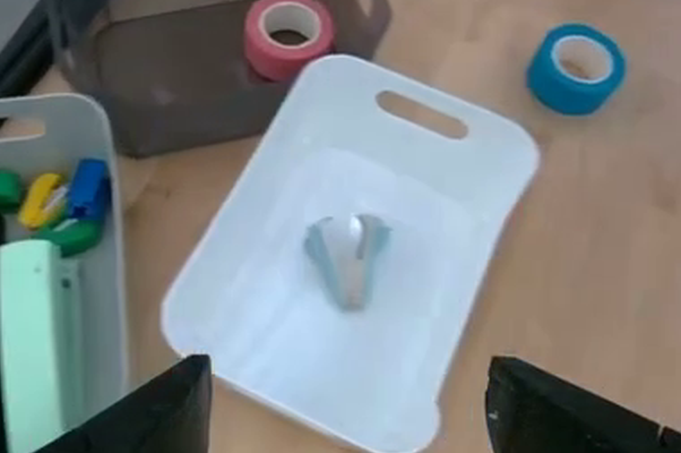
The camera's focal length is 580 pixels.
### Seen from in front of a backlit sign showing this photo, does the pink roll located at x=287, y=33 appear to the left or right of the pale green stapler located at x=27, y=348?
right

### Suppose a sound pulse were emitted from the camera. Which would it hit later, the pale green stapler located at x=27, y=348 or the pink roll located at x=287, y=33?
the pink roll

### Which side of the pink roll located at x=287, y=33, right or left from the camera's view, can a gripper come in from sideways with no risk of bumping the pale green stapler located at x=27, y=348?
right

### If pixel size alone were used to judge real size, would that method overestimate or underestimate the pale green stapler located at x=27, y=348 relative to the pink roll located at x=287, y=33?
overestimate

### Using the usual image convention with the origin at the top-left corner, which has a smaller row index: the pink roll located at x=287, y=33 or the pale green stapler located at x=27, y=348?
the pink roll

